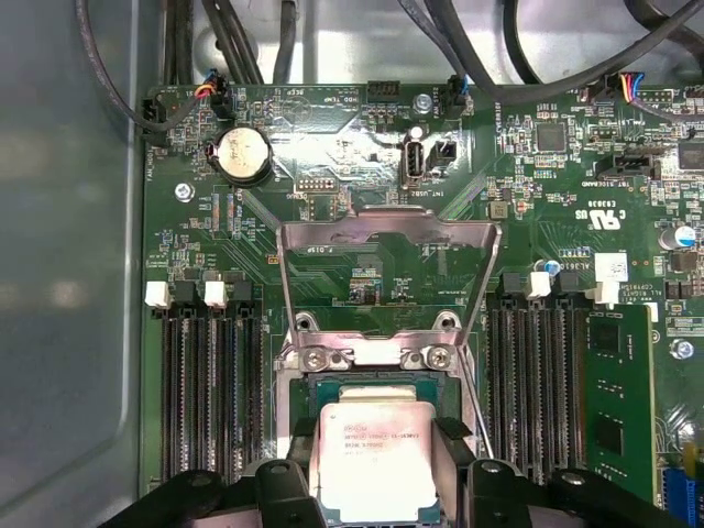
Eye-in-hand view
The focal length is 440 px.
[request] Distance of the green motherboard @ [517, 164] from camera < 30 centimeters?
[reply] yes
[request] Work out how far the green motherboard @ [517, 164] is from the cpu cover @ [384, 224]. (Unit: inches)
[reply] 2.3
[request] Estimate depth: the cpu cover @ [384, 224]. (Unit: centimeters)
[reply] 17.1
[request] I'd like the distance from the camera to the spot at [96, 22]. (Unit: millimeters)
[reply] 143
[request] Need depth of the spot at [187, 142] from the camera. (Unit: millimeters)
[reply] 172
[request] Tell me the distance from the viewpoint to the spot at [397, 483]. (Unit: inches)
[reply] 6.1
